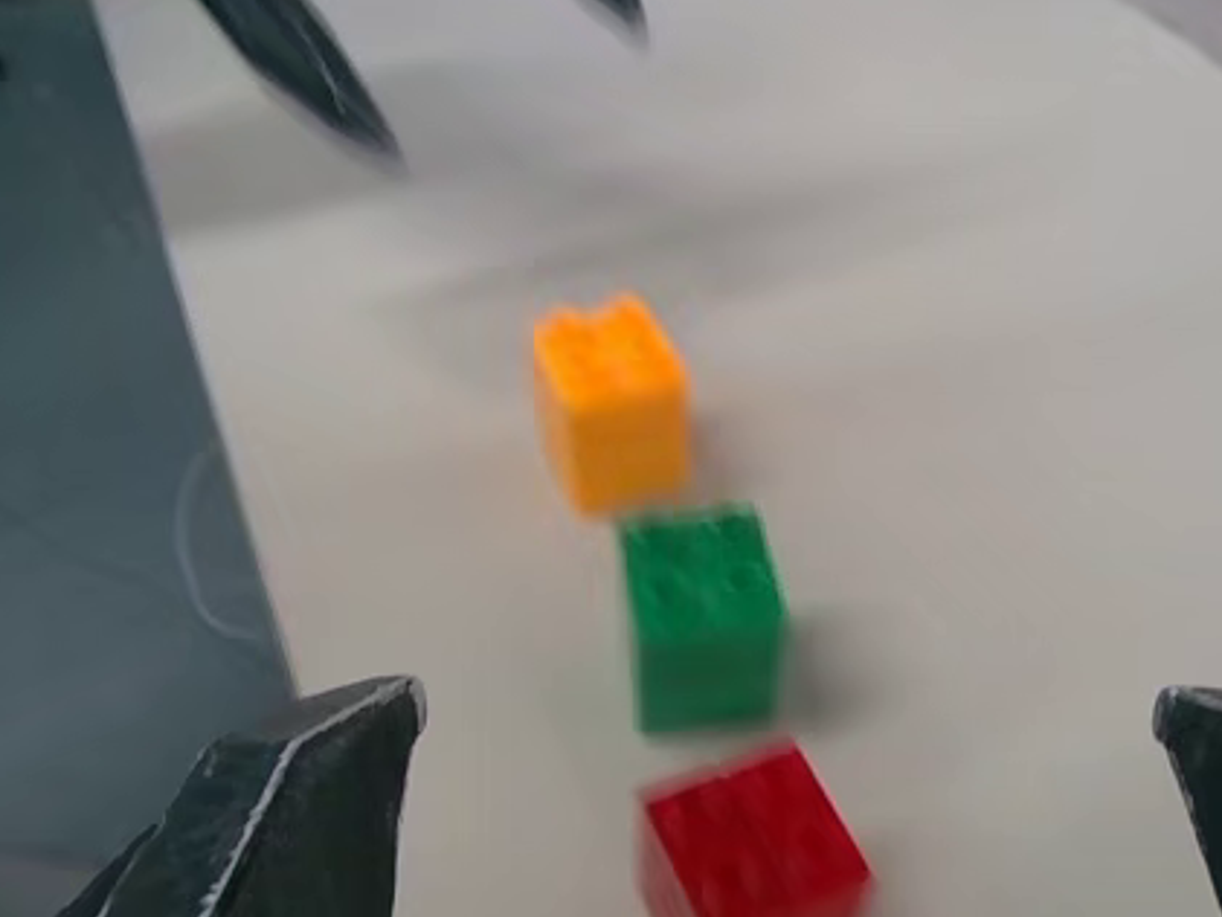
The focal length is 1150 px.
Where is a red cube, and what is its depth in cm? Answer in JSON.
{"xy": [756, 874], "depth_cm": 19.7}
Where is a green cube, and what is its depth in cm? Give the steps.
Pixel: (698, 570)
Endpoints: (696, 512), (716, 723)
Size in pixels = sqrt((716 - 696)**2 + (723 - 512)**2) = 212 px
Physical size ~ 4.5 cm
Distance = focal length * physical size / size in pixels = 1150 * 4.5 / 212 = 24.4 cm
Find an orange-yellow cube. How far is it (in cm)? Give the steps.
Pixel: (608, 367)
Endpoints: (594, 315), (634, 502)
Size in pixels = sqrt((634 - 594)**2 + (502 - 315)**2) = 191 px
Physical size ~ 4.6 cm
Distance = focal length * physical size / size in pixels = 1150 * 4.6 / 191 = 27.7 cm
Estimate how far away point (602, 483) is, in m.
0.282
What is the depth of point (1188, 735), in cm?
9.9
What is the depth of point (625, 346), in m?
0.273
